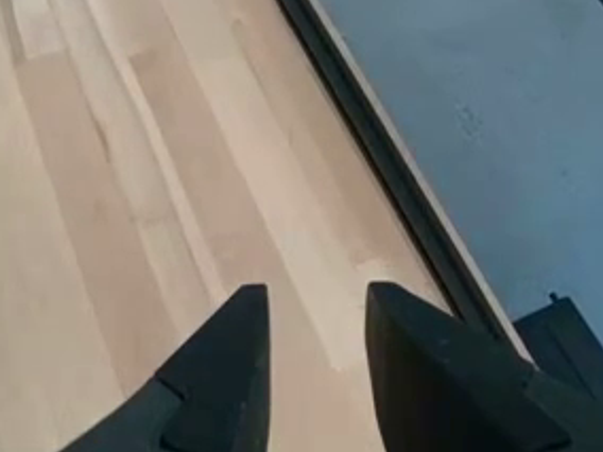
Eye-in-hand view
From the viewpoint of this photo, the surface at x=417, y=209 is 541 mm away.
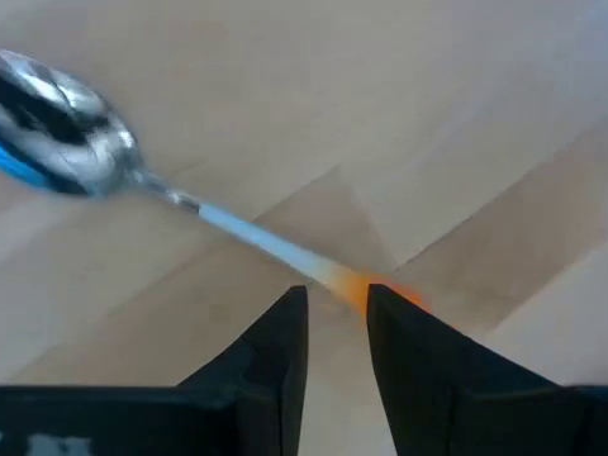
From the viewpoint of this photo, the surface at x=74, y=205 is 127 mm away.
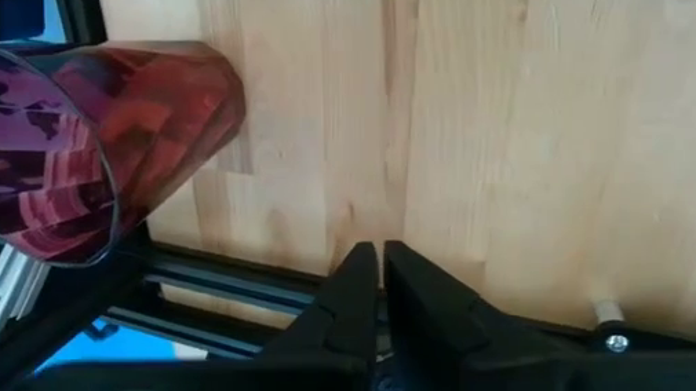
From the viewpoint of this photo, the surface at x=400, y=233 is 265 mm away.
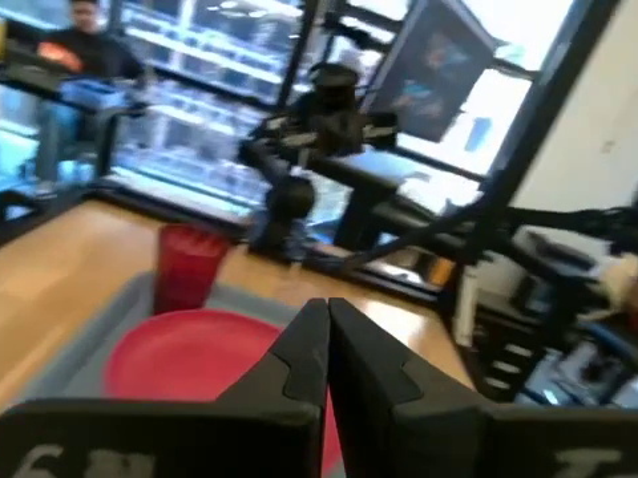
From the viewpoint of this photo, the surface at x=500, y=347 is 935 mm away.
